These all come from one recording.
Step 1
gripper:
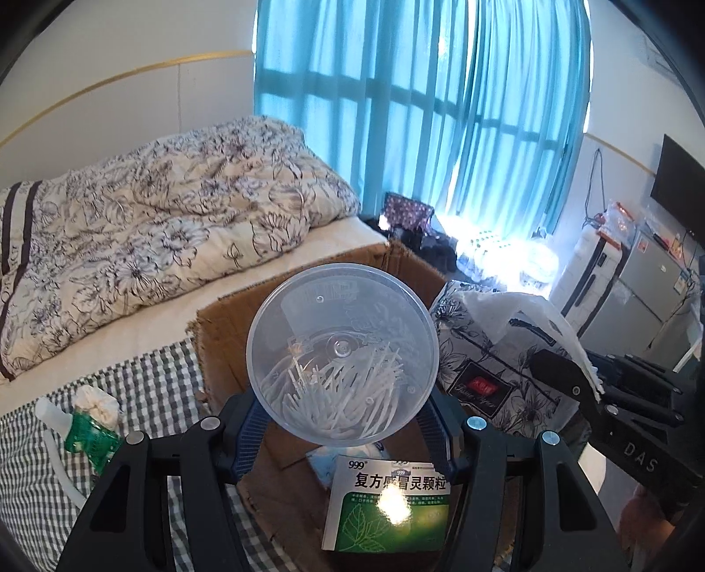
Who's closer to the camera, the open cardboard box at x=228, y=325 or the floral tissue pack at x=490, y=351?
floral tissue pack
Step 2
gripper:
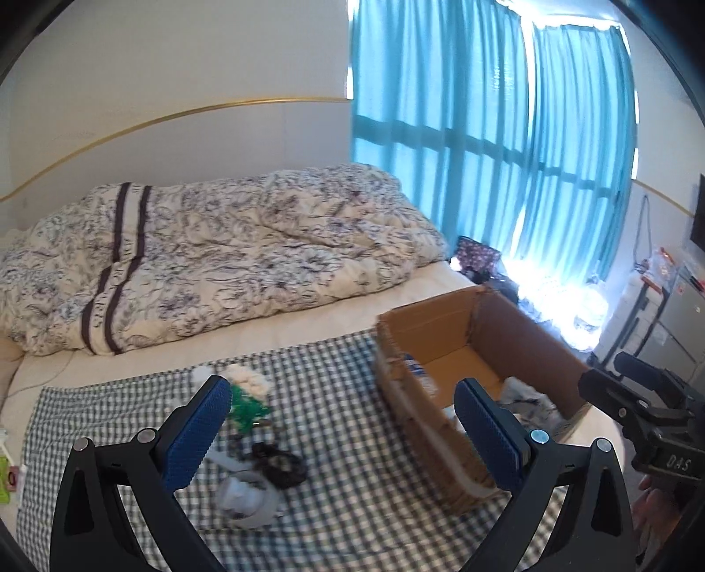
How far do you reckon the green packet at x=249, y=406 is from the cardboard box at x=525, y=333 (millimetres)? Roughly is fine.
458
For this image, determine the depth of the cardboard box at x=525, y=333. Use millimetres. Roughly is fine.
360
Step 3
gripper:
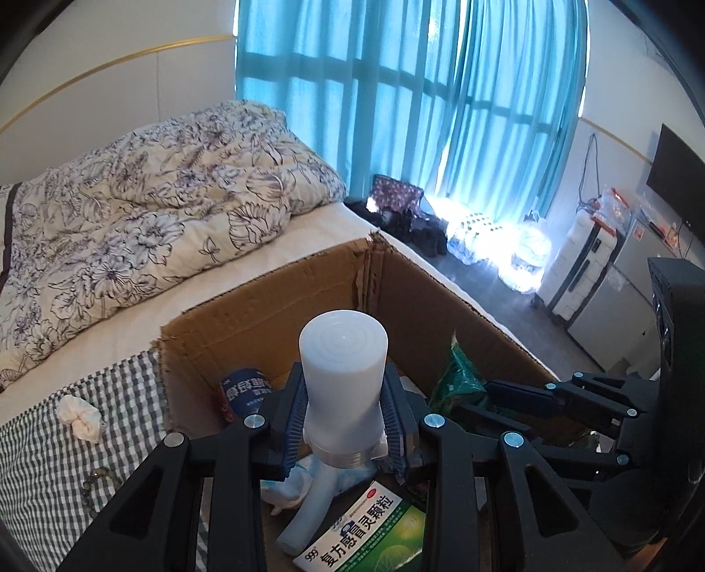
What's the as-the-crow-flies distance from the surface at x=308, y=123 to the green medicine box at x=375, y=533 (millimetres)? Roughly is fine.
1516
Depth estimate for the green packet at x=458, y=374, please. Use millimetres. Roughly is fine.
158
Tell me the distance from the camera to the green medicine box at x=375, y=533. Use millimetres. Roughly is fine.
138
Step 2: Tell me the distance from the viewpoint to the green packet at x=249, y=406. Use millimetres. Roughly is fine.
398
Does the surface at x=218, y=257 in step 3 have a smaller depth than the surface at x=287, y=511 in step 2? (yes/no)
no
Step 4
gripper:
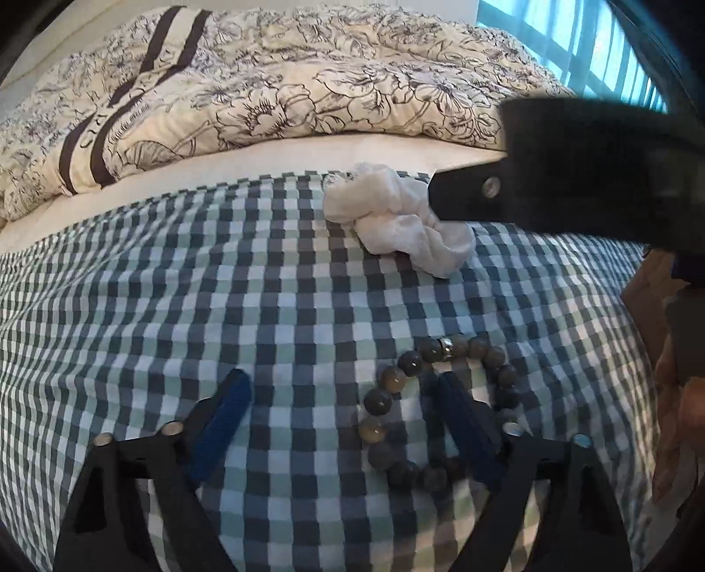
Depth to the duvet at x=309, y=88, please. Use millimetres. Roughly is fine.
226
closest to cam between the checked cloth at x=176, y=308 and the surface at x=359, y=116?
checked cloth at x=176, y=308
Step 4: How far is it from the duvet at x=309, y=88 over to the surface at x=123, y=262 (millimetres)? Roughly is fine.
249
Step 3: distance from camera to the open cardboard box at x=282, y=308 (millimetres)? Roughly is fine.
249
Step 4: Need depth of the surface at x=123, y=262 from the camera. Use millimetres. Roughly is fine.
146
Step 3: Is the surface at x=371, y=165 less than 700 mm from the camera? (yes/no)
no
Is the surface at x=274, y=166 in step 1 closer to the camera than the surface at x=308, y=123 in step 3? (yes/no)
yes
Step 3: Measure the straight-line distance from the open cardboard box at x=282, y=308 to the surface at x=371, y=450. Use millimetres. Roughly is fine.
161
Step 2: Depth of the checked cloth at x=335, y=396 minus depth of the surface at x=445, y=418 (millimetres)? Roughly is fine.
198
